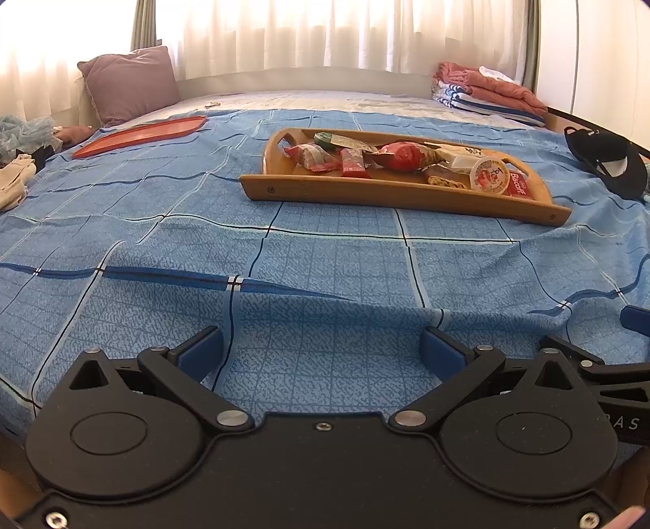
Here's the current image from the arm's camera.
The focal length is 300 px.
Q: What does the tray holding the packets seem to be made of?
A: It seems to be made of wood.
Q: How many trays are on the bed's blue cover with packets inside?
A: There is one tray with packets inside.
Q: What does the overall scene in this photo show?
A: A bed with a blue patterned cover stands in front of curtained windows, with a tray of small packaged items resting on it. A pillow, a flat reddish-orange object and a stack of folded fabrics are also on the bed. A black two-jawed gripper is in the foreground.
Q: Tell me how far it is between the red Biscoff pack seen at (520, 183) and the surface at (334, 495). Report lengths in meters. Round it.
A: 0.39 m
